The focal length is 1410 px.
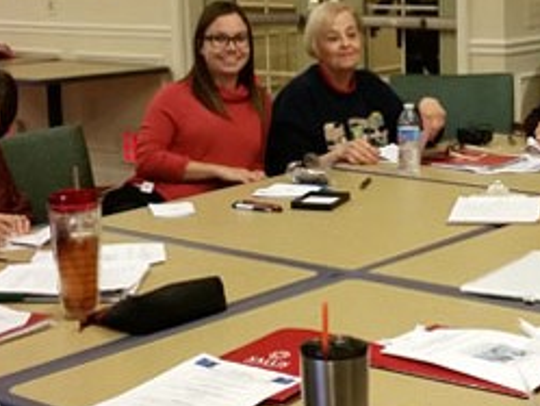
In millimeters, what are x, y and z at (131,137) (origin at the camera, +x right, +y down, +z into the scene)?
(-429, -202, 4408)

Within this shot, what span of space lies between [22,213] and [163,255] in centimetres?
67

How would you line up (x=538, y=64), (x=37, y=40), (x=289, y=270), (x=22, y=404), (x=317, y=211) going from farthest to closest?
1. (x=37, y=40)
2. (x=538, y=64)
3. (x=317, y=211)
4. (x=289, y=270)
5. (x=22, y=404)

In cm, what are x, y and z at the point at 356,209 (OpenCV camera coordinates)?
(20, 2, 326)

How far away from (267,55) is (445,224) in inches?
161

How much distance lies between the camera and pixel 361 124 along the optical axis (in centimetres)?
418

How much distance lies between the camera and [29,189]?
3.73m

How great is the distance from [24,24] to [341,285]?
538 centimetres

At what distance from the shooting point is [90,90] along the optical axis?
740 cm

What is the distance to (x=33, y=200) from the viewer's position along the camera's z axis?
373 centimetres

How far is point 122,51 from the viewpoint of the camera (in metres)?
7.18

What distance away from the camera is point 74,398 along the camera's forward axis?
192 centimetres

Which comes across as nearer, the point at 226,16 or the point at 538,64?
the point at 226,16

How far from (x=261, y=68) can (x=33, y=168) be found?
342 centimetres

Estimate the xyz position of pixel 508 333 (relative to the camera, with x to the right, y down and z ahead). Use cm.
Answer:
(37, 20, 214)

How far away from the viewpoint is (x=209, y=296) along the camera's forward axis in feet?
7.60

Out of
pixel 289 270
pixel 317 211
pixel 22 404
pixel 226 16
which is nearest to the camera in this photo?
pixel 22 404

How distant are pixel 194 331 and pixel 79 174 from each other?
5.18 feet

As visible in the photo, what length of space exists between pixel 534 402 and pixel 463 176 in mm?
1934

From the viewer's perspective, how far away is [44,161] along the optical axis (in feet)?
12.4

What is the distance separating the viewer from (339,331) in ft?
7.18

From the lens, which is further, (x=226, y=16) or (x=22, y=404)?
(x=226, y=16)
